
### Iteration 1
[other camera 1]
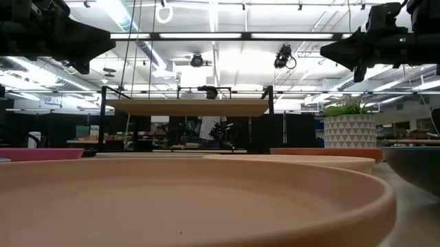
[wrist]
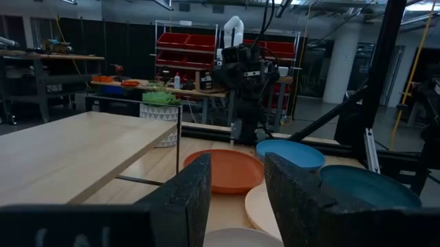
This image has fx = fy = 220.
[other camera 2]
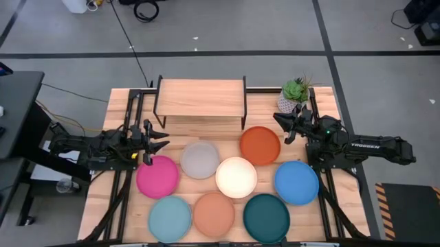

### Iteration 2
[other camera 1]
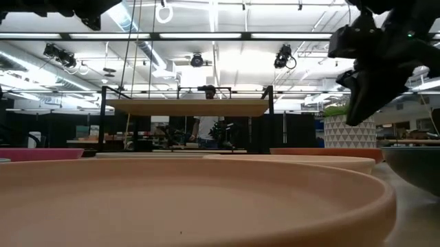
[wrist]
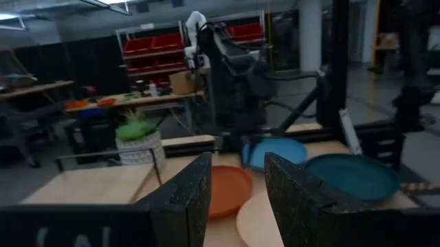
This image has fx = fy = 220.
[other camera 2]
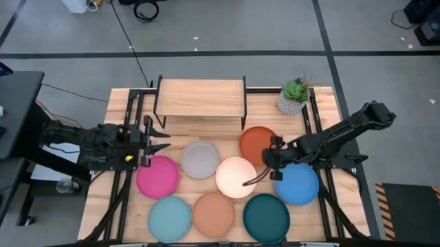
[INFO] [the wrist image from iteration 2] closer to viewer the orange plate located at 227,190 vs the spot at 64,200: the spot at 64,200
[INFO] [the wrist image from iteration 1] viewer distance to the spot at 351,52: 13.8 feet
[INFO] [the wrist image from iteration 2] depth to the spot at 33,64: 11.2 feet
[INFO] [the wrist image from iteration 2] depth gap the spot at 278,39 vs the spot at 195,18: 6.7 feet
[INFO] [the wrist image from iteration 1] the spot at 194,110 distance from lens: 11.8 feet
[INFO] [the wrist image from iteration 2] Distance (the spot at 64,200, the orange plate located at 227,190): 1.1 feet
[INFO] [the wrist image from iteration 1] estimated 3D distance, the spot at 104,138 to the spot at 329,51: 15.6 feet
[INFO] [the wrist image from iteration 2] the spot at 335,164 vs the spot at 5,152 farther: the spot at 5,152
